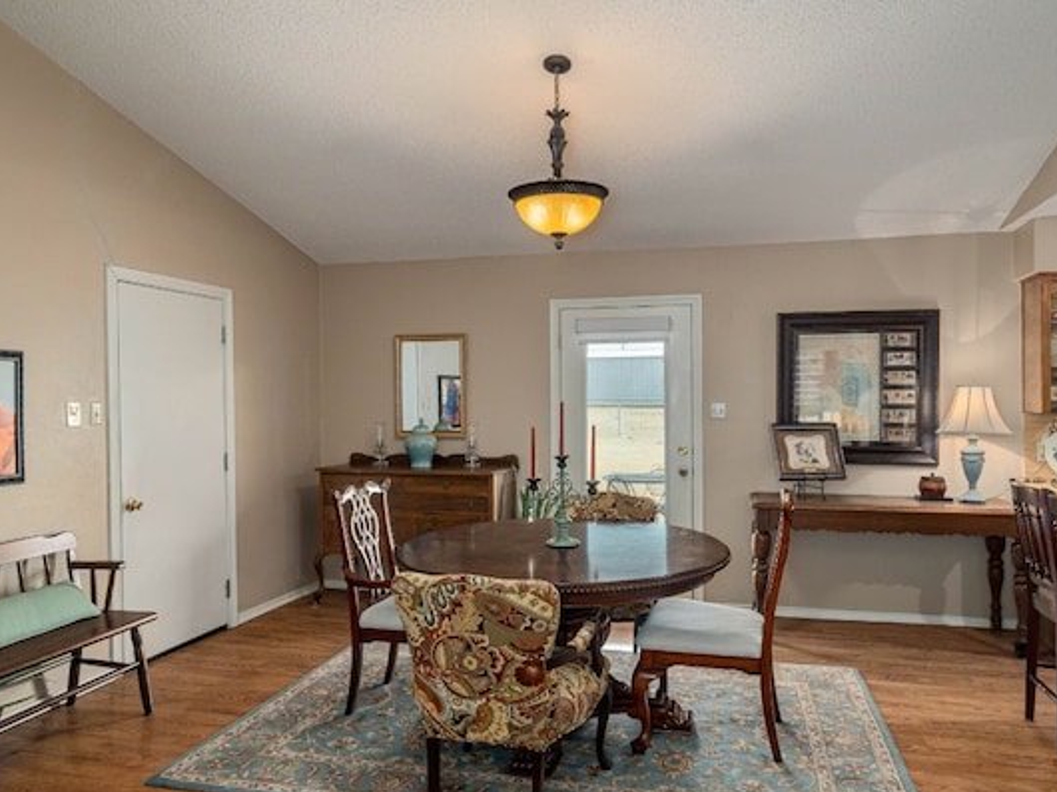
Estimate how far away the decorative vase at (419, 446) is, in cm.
524.6
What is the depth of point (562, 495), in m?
3.189
